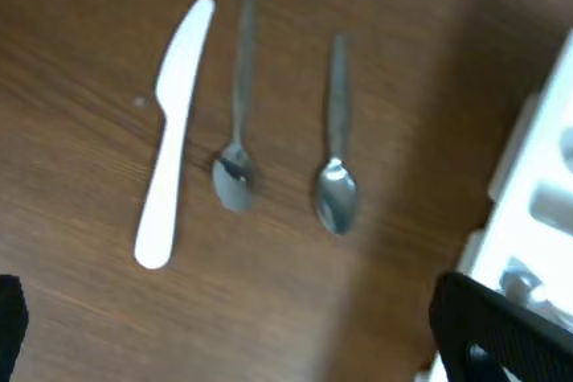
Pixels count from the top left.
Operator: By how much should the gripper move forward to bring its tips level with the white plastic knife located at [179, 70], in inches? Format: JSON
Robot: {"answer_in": 7.8}
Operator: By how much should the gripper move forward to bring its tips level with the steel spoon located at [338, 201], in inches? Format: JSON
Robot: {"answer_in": 6.6}
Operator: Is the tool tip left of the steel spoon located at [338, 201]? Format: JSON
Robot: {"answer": true}
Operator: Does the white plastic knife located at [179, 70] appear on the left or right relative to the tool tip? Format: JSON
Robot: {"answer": "left"}
